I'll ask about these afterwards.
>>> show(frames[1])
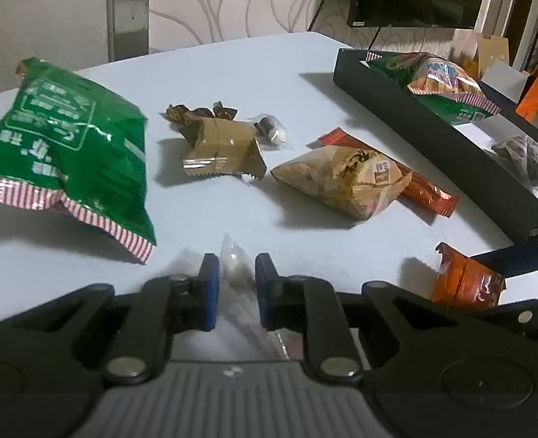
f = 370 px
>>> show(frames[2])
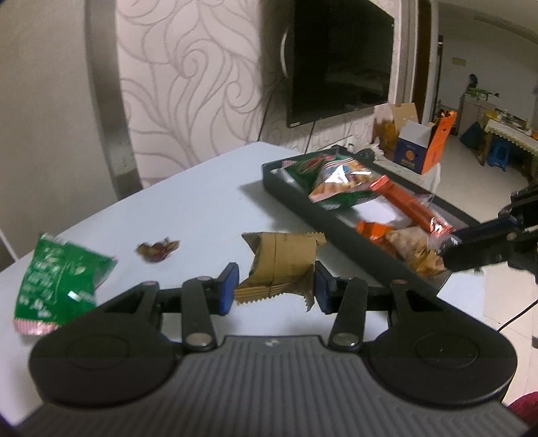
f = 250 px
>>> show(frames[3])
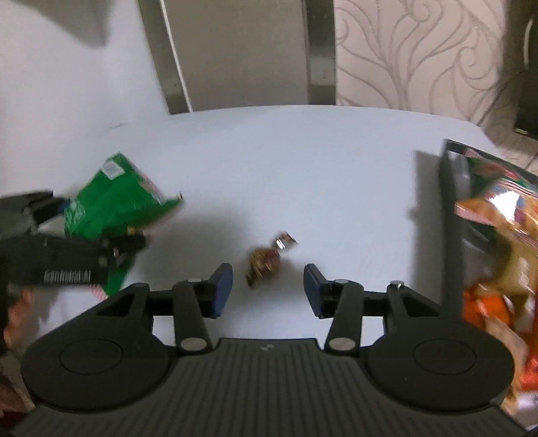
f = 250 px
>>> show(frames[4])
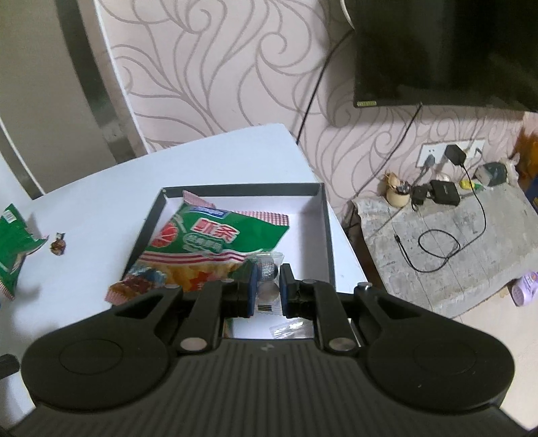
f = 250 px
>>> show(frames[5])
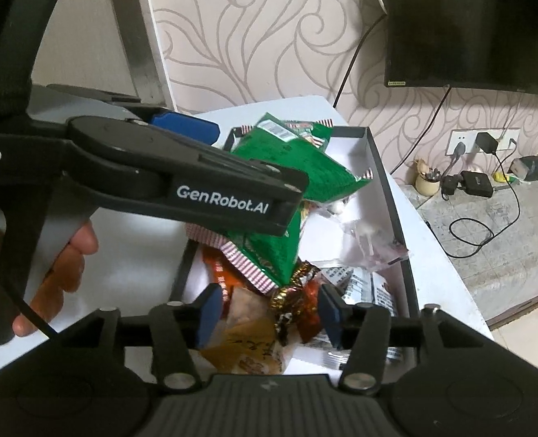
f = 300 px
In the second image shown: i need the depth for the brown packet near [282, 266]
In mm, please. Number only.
130
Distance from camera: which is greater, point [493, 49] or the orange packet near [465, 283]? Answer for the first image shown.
point [493, 49]
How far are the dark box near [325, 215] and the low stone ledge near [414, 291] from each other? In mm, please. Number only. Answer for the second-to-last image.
492
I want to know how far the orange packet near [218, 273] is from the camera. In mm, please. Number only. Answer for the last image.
239
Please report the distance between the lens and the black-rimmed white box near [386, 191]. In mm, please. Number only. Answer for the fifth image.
276
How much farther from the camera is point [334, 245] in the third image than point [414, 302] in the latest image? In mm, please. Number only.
29
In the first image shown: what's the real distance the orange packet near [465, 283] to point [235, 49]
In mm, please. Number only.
397
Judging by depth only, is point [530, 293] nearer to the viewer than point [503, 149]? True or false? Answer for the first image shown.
True.
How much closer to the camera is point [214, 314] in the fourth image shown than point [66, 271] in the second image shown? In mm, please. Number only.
87
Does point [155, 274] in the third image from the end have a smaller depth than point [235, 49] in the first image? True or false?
True.
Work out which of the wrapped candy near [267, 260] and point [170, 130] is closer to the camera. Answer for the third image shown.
wrapped candy near [267, 260]
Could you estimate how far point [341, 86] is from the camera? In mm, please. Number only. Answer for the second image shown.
832
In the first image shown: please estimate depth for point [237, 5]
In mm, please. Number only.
564
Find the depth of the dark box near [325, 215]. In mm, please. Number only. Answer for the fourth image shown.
215
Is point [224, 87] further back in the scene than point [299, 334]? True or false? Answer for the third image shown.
True.
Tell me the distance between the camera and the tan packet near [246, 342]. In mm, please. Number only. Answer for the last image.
179
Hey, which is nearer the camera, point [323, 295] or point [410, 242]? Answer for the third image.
point [323, 295]
